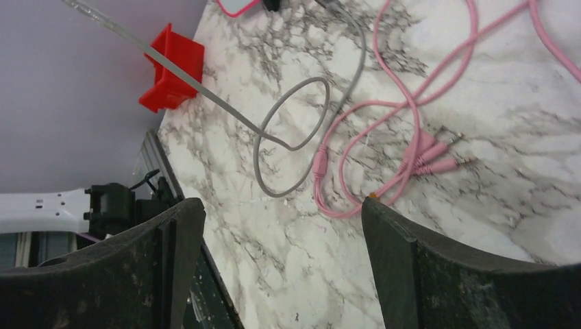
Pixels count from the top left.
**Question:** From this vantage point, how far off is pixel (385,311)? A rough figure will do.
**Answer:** 11 cm

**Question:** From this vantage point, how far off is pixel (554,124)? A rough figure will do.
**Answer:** 20 cm

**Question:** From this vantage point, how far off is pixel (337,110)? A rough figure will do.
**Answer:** 33 cm

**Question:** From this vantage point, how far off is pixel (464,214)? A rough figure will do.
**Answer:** 23 cm

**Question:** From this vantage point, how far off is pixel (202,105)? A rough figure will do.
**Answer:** 58 cm

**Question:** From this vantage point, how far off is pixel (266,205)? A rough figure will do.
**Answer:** 40 cm

